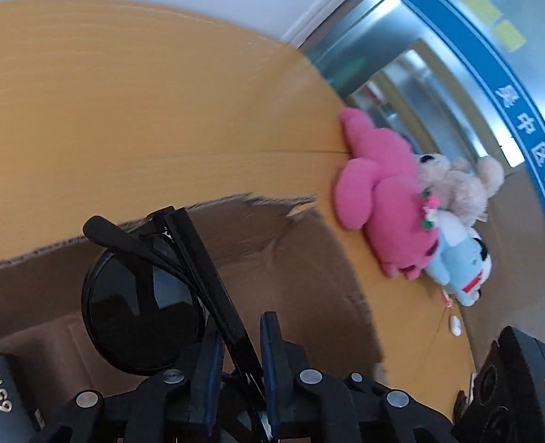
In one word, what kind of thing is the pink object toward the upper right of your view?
Plush
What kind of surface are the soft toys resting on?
They are resting on a yellowish-tan tabletop.
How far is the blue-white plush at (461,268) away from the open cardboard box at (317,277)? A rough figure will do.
370 mm.
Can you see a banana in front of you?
No, there's no banana.
